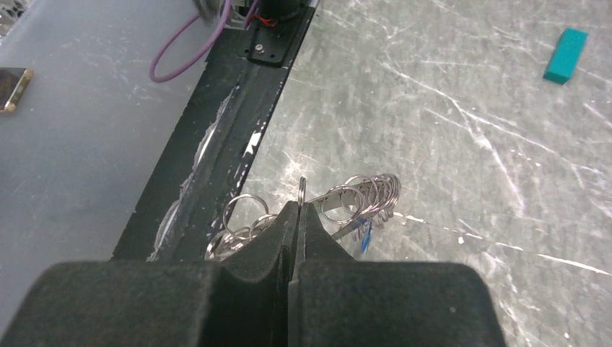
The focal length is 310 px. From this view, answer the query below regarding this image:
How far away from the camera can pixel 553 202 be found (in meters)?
0.336

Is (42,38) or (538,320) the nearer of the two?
(538,320)

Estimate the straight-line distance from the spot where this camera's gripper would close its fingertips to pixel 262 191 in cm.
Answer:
23.5

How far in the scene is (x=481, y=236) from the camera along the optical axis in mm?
332

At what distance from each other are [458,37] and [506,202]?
0.231 meters

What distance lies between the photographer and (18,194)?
41.3 centimetres

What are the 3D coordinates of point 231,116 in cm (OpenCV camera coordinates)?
(-10.7, -7.4, 41.7)

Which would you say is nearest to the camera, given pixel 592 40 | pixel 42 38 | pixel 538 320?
pixel 538 320

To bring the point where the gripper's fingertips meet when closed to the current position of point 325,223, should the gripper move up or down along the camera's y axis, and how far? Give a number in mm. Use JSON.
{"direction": "down", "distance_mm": 40}

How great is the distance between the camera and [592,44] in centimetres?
39.7

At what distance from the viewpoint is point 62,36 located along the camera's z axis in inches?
20.07

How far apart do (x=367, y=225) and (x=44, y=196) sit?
41.9 cm

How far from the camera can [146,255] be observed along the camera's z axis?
361mm

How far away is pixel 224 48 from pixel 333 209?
0.940ft

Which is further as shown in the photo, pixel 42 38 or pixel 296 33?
pixel 42 38

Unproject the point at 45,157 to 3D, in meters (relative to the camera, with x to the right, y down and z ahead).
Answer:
(-0.370, -0.020, 0.429)

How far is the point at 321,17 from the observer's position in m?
0.465

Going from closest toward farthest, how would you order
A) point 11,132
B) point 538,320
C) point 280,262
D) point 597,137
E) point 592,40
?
1. point 280,262
2. point 538,320
3. point 597,137
4. point 592,40
5. point 11,132

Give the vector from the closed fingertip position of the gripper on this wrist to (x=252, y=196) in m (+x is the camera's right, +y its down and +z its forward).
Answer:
(-0.065, 0.010, 0.227)

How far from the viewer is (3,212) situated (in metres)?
0.405

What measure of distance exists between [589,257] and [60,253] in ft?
1.934

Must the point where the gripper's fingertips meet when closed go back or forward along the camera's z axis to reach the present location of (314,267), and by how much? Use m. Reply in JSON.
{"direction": "back", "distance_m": 0.116}

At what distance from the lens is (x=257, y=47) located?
1.432 ft

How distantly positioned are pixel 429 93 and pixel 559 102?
0.499ft

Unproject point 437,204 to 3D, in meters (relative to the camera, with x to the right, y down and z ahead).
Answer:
(0.141, 0.036, 0.350)

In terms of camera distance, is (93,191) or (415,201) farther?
(93,191)

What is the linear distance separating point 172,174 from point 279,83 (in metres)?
0.185
